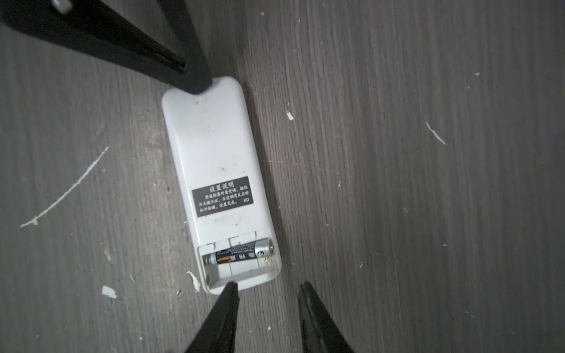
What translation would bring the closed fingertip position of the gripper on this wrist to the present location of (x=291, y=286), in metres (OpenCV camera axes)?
(0.017, 0.027, 0.057)

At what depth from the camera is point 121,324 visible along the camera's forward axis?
0.472 ft

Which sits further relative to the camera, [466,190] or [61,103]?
[466,190]

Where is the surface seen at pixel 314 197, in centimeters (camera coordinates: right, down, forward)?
(3.3, 1.3, 15.1)

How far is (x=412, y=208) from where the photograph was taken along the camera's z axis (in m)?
0.157

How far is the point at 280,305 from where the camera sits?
151 mm

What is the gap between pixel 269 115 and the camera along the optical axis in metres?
0.148

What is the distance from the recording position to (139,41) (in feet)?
0.353

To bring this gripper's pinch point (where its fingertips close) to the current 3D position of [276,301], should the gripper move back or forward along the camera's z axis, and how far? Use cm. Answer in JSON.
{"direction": "forward", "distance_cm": 5.7}

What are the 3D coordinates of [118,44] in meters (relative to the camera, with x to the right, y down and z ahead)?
(-0.071, -0.059, 0.093)

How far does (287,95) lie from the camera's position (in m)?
0.149

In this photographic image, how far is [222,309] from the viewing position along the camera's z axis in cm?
6.8

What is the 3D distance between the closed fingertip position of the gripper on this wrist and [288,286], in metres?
0.065

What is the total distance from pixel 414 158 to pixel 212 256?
167 millimetres

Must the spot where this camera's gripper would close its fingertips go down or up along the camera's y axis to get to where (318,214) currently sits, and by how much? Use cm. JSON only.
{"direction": "up", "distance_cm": 2.5}

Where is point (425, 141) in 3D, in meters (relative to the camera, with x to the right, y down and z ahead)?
(0.123, -0.028, 0.156)

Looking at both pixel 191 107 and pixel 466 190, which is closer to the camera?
pixel 191 107

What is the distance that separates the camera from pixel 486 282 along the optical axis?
0.162 meters

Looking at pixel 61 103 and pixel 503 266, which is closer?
pixel 61 103

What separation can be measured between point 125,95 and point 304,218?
155 millimetres

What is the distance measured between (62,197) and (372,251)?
0.231m

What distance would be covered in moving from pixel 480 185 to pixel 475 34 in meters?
0.112

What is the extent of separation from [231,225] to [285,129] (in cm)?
7.5

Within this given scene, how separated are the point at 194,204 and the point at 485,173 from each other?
0.744 ft

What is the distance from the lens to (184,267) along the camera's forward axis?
14.6cm
